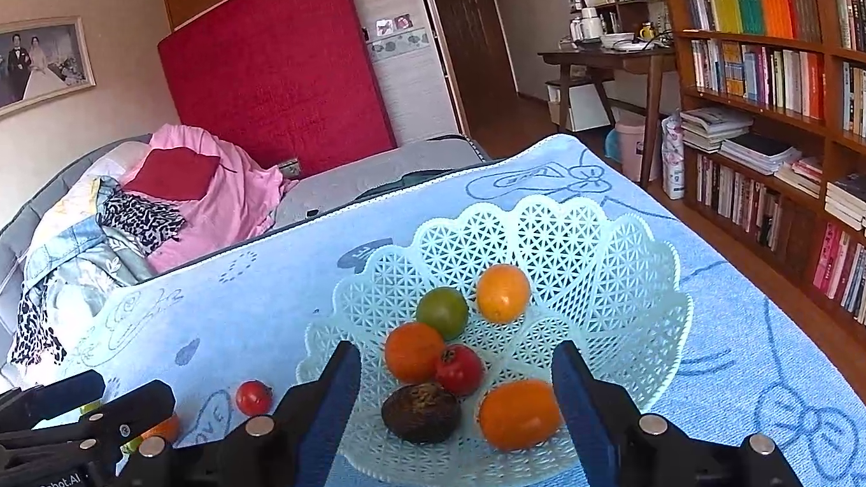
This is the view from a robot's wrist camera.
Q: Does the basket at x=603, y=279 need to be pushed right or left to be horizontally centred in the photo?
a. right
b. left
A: b. left
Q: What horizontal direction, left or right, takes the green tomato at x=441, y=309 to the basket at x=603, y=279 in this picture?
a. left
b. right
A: b. right
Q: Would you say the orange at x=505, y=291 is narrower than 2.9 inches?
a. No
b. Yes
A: b. Yes
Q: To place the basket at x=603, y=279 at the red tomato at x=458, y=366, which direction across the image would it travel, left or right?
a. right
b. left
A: b. left
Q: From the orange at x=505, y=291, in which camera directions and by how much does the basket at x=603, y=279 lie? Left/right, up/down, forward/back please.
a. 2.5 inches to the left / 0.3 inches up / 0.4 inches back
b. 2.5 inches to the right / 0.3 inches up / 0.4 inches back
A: b. 2.5 inches to the right / 0.3 inches up / 0.4 inches back
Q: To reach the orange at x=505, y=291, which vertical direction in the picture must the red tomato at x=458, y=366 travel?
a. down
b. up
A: b. up
